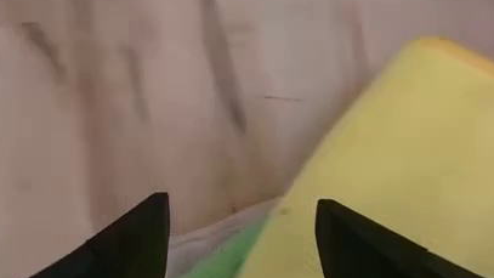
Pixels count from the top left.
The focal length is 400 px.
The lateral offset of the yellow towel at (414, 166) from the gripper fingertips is 2.4 inches right.
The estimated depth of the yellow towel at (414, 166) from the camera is 5.4 inches.
